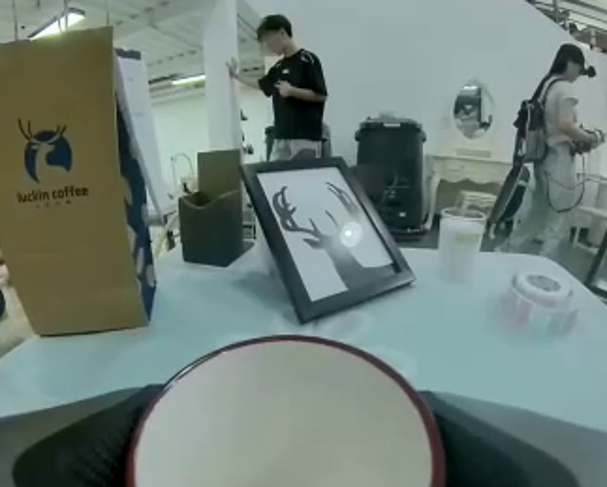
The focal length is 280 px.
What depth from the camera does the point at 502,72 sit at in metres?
2.328

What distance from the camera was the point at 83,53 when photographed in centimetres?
16.4

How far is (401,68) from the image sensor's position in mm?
2548

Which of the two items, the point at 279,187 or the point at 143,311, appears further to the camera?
the point at 279,187

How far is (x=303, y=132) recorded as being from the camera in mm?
1914

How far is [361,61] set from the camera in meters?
2.605

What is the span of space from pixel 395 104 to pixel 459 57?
32.74 inches

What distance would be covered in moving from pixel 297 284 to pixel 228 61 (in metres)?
2.636

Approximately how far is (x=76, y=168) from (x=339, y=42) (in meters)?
3.187

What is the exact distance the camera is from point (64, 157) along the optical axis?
18.3 centimetres

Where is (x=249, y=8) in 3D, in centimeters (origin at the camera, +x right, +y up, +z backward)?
(-54.7, 249.2, -251.9)

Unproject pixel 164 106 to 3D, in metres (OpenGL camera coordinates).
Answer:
(-2.262, 2.286, -4.173)

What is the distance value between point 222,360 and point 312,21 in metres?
3.460

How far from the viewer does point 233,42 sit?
2264 mm

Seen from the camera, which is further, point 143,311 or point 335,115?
point 335,115

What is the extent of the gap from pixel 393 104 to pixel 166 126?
11.512 ft

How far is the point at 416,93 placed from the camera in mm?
2580

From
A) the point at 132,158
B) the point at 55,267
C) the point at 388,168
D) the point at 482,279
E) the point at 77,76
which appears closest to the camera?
the point at 77,76

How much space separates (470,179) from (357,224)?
2.709 metres

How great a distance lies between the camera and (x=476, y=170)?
246.9cm

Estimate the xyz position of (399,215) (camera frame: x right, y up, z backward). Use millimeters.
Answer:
(796, 237, -2312)

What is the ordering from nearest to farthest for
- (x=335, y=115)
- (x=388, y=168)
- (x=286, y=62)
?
(x=286, y=62) < (x=388, y=168) < (x=335, y=115)

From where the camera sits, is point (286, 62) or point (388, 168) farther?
point (388, 168)
